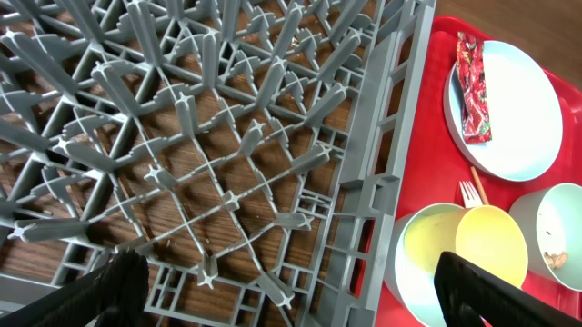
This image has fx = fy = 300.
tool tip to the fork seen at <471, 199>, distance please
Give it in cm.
33 cm away.
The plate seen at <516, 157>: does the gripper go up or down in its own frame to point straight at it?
The gripper should go down.
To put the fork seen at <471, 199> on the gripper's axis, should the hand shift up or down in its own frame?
Go down.
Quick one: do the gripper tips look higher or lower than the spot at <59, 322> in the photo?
In the photo, the gripper tips appear higher than the spot at <59, 322>.
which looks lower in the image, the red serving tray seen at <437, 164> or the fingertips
In the image, the fingertips appear lower than the red serving tray seen at <437, 164>.
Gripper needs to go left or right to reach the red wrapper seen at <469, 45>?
That's right.
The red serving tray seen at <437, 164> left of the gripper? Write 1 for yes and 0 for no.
0
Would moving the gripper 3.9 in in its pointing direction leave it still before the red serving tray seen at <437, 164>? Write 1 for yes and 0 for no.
1
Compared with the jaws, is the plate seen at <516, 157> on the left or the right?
From what I can see, right.
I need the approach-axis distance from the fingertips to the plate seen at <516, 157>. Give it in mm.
274 mm in the pointing direction.
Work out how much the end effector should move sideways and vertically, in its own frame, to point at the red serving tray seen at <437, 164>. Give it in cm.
Move 17 cm right and 8 cm down.
